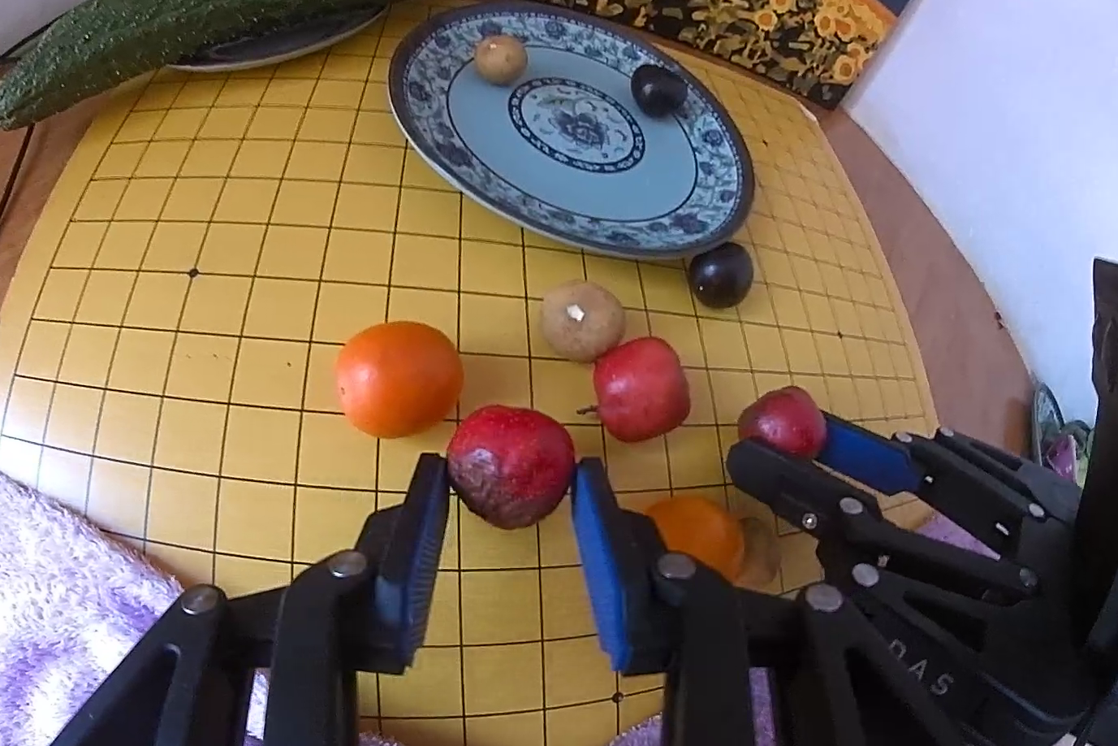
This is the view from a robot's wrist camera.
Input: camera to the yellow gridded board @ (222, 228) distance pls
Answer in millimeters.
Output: 155 millimeters.
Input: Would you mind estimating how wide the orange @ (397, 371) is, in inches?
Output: Around 1.3 inches across.
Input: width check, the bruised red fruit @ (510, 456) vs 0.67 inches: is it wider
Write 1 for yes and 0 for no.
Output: 1
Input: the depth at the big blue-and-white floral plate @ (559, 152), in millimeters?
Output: Around 203 millimeters.
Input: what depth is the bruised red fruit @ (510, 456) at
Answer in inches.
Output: That's 4.3 inches.
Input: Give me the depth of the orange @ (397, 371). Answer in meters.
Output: Maybe 0.121 meters.
